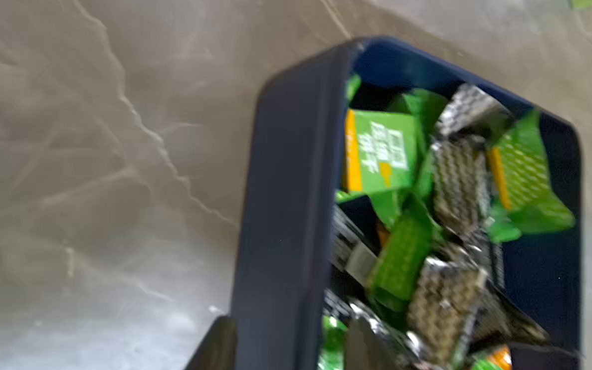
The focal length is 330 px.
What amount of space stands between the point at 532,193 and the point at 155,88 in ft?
0.623

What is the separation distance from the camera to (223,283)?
0.146 metres

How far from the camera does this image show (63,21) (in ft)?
0.358

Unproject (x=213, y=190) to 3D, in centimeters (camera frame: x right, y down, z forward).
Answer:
(-3.5, 0.2, 14.1)

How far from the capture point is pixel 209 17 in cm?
13.7

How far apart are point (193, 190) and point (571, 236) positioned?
21.3 cm

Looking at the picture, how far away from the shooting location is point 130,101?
0.401ft

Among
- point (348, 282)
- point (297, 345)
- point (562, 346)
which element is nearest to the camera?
point (297, 345)

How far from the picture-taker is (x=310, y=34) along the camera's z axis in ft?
0.545

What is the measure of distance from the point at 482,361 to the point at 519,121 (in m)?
0.112

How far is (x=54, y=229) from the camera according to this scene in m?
0.113

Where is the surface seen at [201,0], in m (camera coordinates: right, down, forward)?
(-0.040, -0.074, 0.135)

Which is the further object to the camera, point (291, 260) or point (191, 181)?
point (191, 181)

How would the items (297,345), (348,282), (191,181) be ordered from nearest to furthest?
(297,345), (191,181), (348,282)

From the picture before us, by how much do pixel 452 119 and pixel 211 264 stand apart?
0.420 ft

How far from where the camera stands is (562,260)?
8.13 inches

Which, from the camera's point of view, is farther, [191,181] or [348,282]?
[348,282]

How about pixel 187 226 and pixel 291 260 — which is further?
pixel 187 226

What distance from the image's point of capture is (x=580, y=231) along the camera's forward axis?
20.0 centimetres

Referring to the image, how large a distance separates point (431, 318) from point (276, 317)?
0.231 feet

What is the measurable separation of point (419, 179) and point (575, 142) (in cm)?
11.0

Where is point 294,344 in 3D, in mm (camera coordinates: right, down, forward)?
(-1, 44, 107)

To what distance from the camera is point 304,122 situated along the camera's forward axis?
0.383 ft
